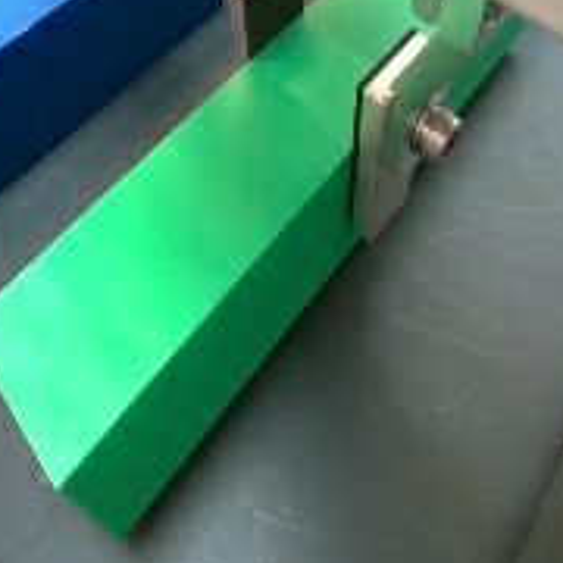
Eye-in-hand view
**Question:** Is the surface at <411, 192> in front of the surface at <111, 389>, as seen from the camera?
**Answer:** Nope.

**Question:** Is the surface at <464, 445> in front of the surface at <520, 142>, as seen from the camera?
**Answer:** Yep.

**Question:** depth from camera for the surface at <420, 104>
(in cm)
**Answer:** 11.8 centimeters.

**Question:** What's the as-the-crow-flies distance from the surface at <467, 320> to the surface at <464, 445>, in cm?
**Answer:** 3.1 centimeters.

**Question:** If I'm looking through this camera, how far away is the surface at <433, 473>, in cm?
**Answer:** 13.4 centimeters.

